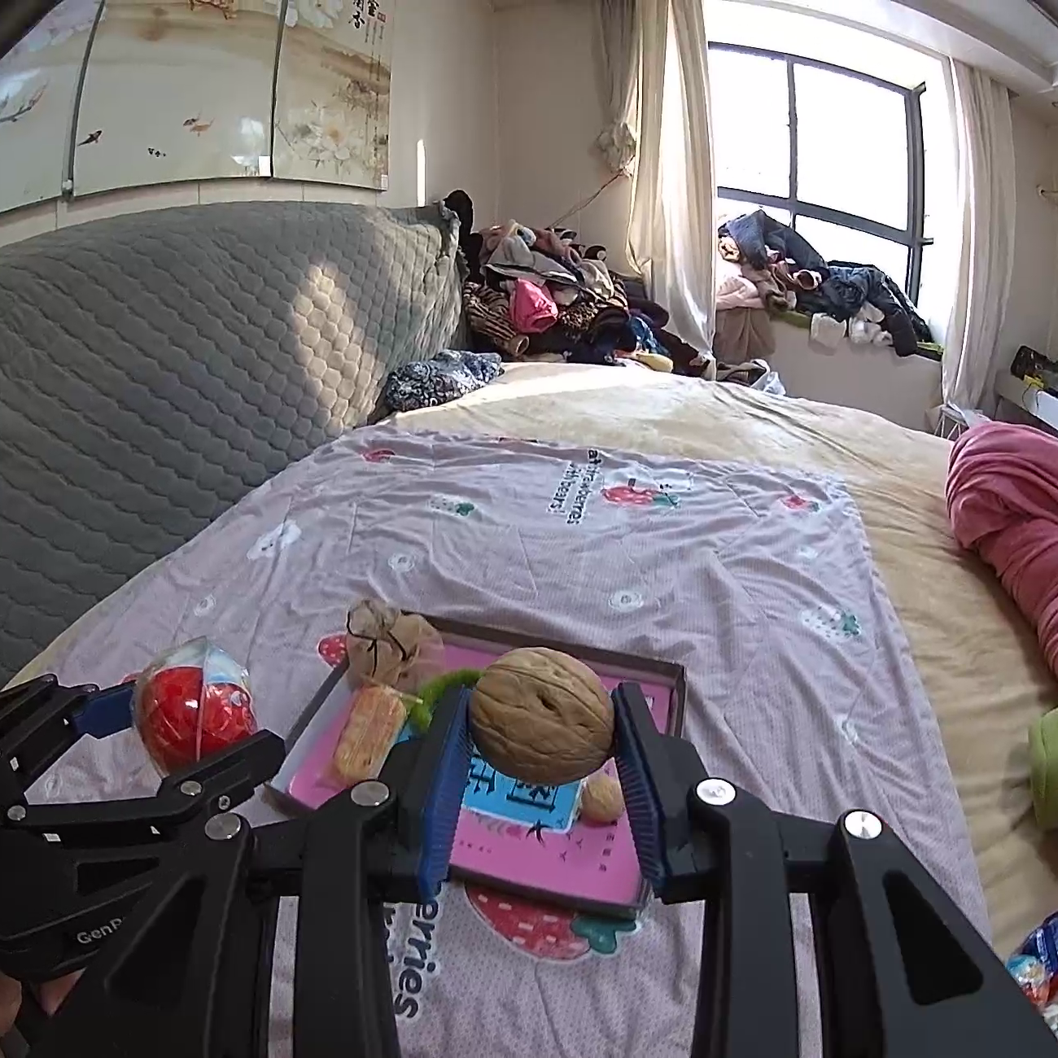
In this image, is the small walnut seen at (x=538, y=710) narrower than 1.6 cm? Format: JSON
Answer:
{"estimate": false}
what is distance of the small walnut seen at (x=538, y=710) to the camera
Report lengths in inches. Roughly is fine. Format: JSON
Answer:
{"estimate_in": 4}
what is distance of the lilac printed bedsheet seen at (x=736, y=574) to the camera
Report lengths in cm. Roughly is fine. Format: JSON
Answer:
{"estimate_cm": 57}
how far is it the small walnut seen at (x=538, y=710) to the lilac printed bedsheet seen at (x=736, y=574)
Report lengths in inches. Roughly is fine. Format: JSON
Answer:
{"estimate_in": 21}
